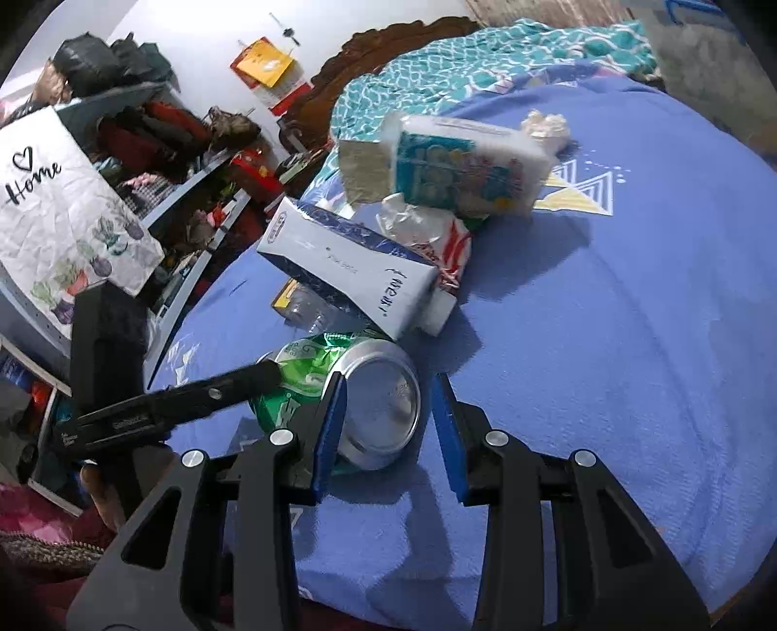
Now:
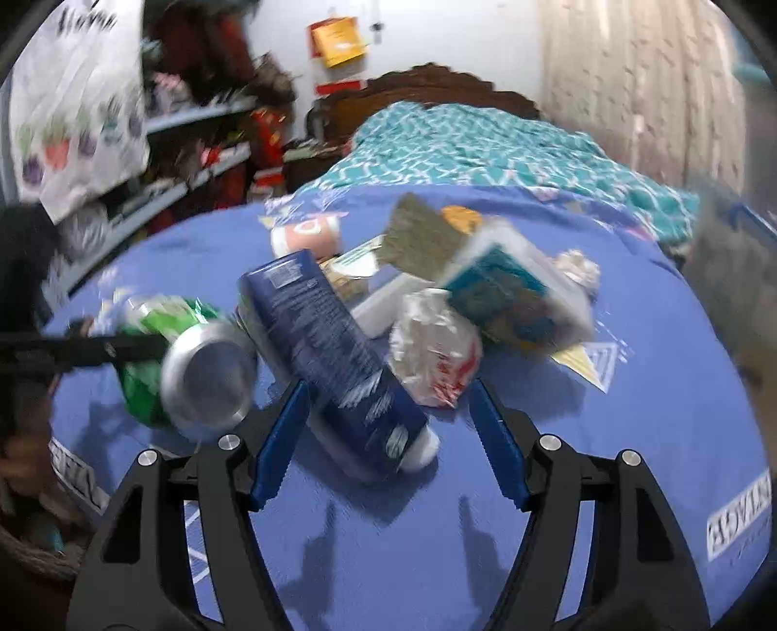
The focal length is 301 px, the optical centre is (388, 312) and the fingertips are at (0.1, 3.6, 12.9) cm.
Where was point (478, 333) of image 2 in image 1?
[455, 215]
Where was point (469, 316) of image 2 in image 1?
[436, 205]
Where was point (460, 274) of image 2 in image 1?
[396, 173]
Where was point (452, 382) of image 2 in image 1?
[445, 265]
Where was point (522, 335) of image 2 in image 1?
[489, 196]
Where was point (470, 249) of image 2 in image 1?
[392, 149]
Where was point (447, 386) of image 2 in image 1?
[443, 271]
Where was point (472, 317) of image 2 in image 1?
[440, 205]
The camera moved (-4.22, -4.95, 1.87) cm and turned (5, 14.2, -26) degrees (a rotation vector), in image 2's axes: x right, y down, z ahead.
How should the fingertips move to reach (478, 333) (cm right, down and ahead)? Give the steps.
Same point in image 1: (455, 215)
Lens distortion: small
Corrected for the turn = (455, 215) rotated by (-5, -14.2, 26) degrees = (409, 266)
Parallax in x = 409 - 478 = -69 px
Pixels from centre = 409 - 388 = 21 px
Depth = (focal length * move right - pixels from centre * move ahead) / parallax = (301 * (-4.22) - 21 * 1.87) / (-69) = (-1270.22 - 39.27) / (-69) = -1309.49 / (-69) = 19.0 cm
Right of the camera: about 5.9 cm
Down from the camera: about 1.4 cm
Offset = (right, down, depth) - fingertips = (5.9, 1.4, 19.0) - (0.1, 3.6, 12.9) = (5.8, -2.2, 6.1) cm
Between the fingers? no
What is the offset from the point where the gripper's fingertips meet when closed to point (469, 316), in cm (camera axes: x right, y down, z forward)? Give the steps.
Same point in image 1: (436, 205)
Lens distortion: small
Corrected for the turn = (436, 205) rotated by (-5, -14.2, 26) degrees = (397, 249)
Parallax in x = 397 - 469 = -72 px
Pixels from centre = 397 - 388 = 9 px
Depth = (focal length * move right - pixels from centre * move ahead) / parallax = (301 * (-4.22) - 9 * 1.87) / (-72) = (-1270.22 - 16.83) / (-72) = -1287.05 / (-72) = 17.9 cm
Right of the camera: about 5.0 cm
Down from the camera: about 0.2 cm
Offset = (right, down, depth) - fingertips = (5.0, 0.2, 17.9) - (0.1, 3.6, 12.9) = (4.9, -3.4, 5.0) cm
Between the fingers? no
